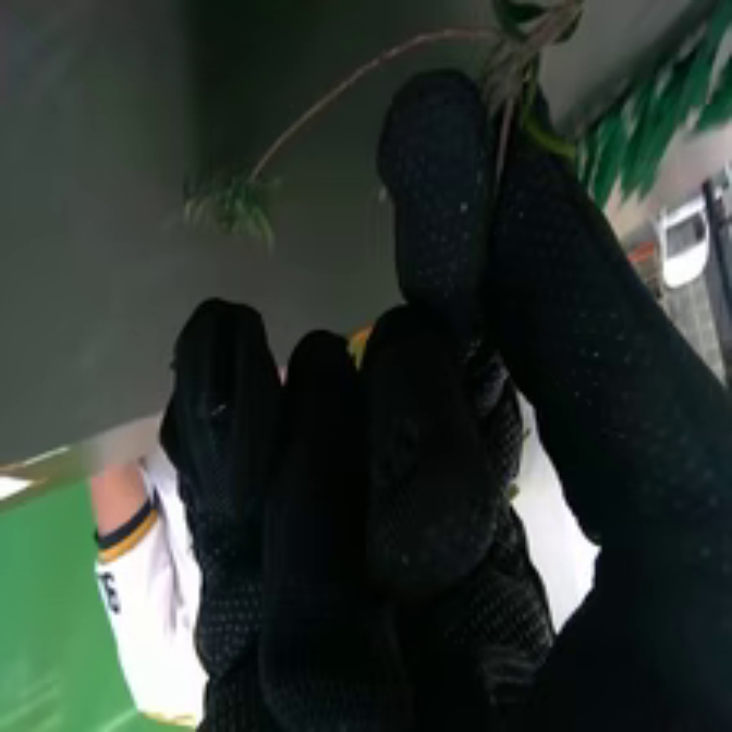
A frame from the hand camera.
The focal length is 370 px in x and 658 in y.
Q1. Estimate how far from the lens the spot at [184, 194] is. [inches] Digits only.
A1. 4.7

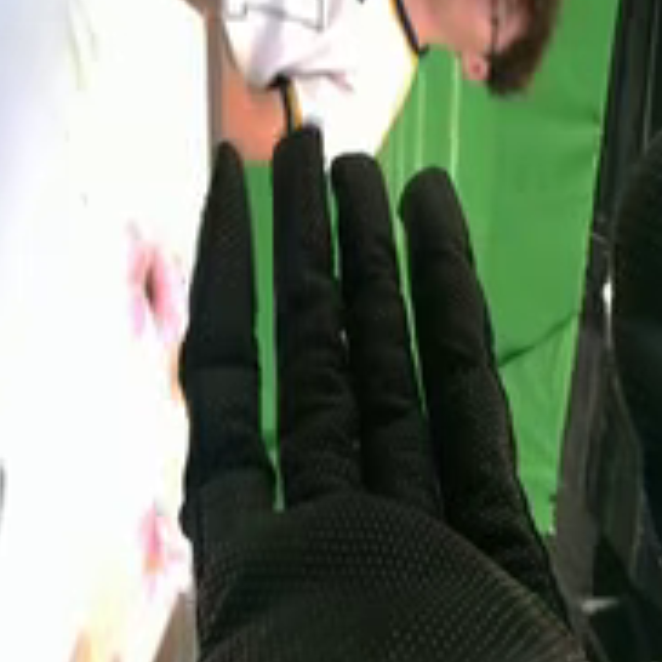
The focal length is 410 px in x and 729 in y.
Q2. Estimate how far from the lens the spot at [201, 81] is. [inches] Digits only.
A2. 15.8

